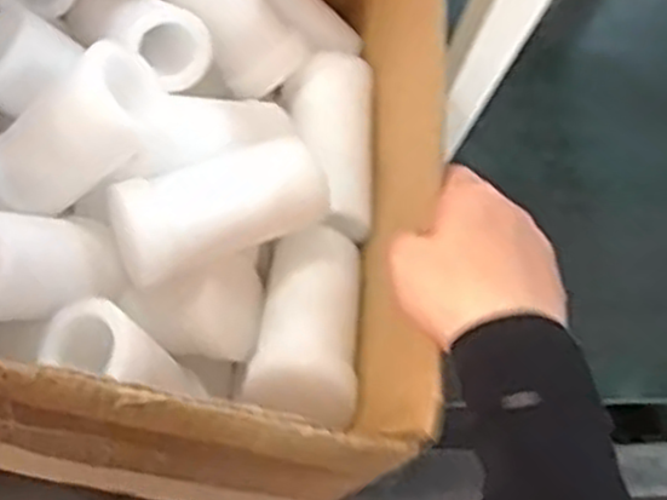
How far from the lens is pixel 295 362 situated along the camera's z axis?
1.815 ft

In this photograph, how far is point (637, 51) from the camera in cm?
103.8

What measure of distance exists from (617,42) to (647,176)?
0.16m

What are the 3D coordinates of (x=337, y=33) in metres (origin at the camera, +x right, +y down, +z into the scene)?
(0.001, -0.175, 0.707)

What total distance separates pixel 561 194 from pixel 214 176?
1.497ft

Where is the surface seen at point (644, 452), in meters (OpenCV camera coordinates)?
(0.255, 0.169, 0.856)

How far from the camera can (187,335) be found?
1.867 feet

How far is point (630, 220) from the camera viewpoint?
945 mm

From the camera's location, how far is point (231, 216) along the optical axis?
0.55 m

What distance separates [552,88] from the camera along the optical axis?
3.106 ft

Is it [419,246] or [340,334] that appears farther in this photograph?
[340,334]

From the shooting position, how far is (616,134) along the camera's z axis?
0.97 meters

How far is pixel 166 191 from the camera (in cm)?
54.6

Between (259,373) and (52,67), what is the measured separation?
236mm

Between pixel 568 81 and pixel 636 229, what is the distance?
6.41 inches

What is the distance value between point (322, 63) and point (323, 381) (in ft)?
0.77

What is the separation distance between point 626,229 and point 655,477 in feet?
0.76

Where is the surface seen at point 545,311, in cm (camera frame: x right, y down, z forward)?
(9.0, 2.6, 43.1)

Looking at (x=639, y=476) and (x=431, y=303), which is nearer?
(x=431, y=303)

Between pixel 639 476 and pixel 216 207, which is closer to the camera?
pixel 216 207

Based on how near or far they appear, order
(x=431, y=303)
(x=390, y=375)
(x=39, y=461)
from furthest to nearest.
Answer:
(x=39, y=461)
(x=390, y=375)
(x=431, y=303)

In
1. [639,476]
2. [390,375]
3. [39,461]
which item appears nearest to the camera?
[390,375]

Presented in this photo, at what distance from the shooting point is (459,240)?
44.2 cm
